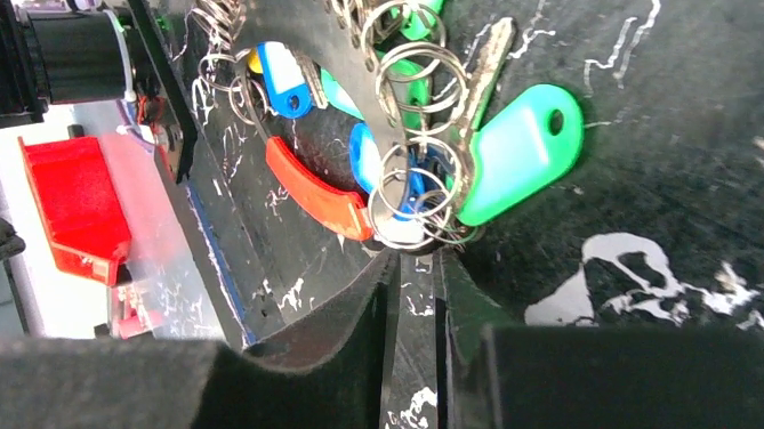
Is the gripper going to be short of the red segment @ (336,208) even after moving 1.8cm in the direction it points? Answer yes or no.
yes
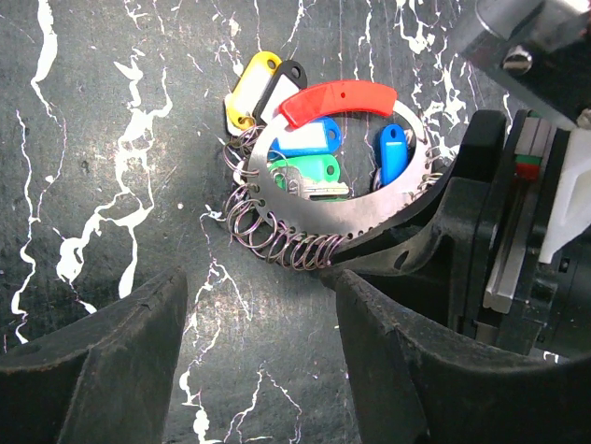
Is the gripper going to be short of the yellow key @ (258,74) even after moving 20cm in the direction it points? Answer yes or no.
no
